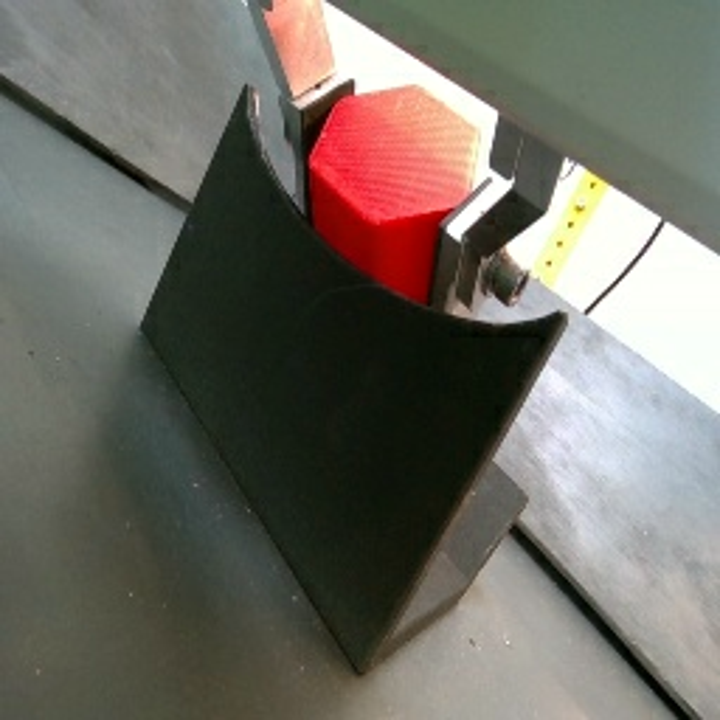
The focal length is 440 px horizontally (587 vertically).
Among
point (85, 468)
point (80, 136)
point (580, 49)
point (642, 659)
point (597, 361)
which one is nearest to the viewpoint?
point (580, 49)

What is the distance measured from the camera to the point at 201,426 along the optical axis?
13.6 cm

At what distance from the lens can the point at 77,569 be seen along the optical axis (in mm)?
73

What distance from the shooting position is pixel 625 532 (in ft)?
0.959

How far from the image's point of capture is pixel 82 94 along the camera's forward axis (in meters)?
0.306

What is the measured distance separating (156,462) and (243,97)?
96 millimetres

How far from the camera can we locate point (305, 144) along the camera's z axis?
5.28 inches

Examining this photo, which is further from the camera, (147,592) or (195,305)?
(195,305)

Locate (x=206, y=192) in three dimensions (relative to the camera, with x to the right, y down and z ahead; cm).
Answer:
(-5.0, -4.4, 15.2)

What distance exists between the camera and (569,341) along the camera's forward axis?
1.292 feet

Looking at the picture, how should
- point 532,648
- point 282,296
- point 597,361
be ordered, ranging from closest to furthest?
point 282,296
point 532,648
point 597,361

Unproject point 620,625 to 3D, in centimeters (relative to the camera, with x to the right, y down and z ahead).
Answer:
(16.1, 11.8, 26.0)

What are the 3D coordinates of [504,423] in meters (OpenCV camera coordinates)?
(0.032, 0.010, 0.093)

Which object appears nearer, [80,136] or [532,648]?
[532,648]

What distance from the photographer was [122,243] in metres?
0.214

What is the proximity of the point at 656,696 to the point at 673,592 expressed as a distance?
0.052 m

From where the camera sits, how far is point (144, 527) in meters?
0.090

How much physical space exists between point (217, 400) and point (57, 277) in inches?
2.54

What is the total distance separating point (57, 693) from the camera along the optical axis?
0.058m

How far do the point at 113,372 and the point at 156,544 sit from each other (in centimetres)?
5.2

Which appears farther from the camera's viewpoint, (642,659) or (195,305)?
(642,659)

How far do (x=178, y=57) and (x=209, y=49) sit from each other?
0.141 ft

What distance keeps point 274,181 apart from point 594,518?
10.90 inches
